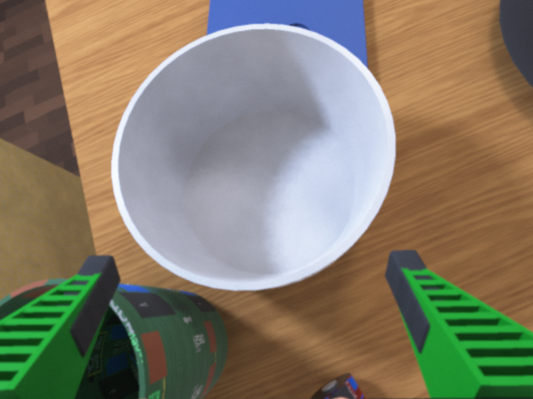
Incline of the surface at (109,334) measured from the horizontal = 87°
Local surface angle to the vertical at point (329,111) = 9°
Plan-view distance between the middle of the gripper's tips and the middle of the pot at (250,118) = 7.9cm
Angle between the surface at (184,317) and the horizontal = 88°
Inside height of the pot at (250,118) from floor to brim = 9.0cm
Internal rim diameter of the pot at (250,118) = 16.0cm
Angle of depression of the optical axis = 73°
